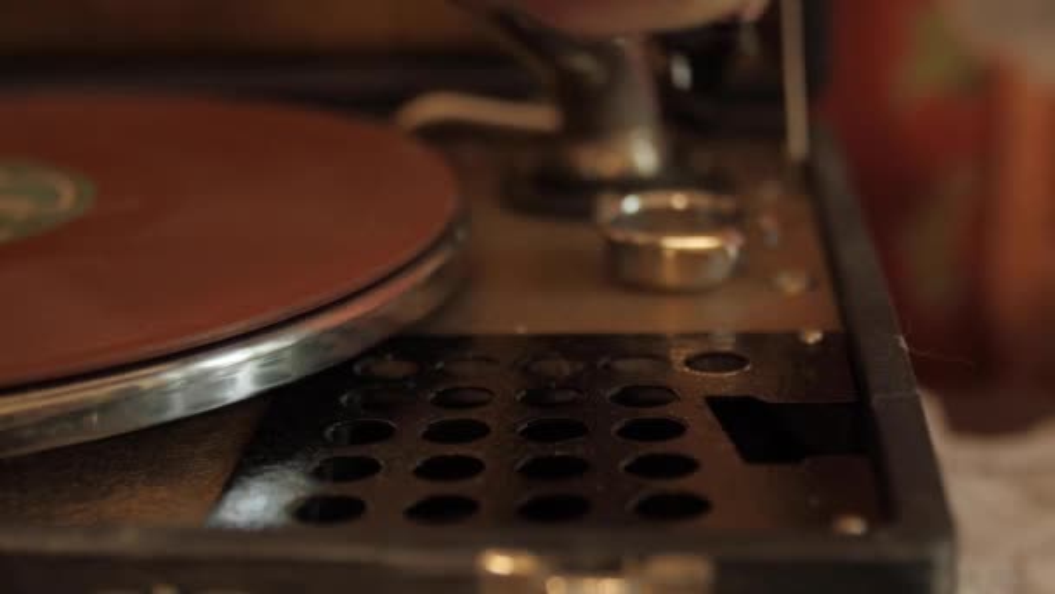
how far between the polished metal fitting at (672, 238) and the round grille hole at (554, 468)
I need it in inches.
Estimated: 4 inches.

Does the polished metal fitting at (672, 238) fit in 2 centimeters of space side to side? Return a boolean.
False

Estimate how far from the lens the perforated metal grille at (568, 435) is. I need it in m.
That's 0.45 meters.

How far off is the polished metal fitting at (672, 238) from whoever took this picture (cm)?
The camera is 51 centimeters from the polished metal fitting at (672, 238).

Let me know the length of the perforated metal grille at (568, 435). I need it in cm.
It comes to about 13 centimeters.

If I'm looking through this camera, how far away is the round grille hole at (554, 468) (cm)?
44 centimeters.

